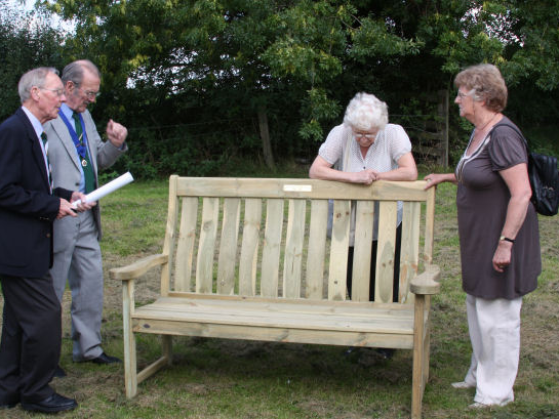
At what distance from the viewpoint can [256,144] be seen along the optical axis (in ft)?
45.2

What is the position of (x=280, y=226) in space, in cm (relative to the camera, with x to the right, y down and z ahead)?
(1, 11, 420)

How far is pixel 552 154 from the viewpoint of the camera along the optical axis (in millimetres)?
15305

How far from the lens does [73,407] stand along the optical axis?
3.64 meters

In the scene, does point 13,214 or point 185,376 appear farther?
point 185,376

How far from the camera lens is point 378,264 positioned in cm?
400

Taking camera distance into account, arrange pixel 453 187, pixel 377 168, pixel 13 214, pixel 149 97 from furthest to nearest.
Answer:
1. pixel 149 97
2. pixel 453 187
3. pixel 377 168
4. pixel 13 214

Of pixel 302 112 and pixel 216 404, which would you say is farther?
pixel 302 112

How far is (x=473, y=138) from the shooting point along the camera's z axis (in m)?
3.61

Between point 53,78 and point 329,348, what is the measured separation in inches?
104

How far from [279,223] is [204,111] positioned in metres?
10.3

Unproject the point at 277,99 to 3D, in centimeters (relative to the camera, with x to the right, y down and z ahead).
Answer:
(-4, -239, 1392)

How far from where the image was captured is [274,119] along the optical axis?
45.6 feet

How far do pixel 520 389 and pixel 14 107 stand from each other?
12402 mm

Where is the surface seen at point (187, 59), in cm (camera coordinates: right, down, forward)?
(-197, -319, 1363)

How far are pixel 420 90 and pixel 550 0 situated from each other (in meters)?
3.29

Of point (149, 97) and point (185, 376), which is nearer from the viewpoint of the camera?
point (185, 376)

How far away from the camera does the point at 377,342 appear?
3389 mm

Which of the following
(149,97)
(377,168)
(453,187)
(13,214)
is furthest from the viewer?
(149,97)

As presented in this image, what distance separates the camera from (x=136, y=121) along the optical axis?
14047mm

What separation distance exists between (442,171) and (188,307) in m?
9.86

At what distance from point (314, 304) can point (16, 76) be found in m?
12.0

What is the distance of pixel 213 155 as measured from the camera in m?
13.8
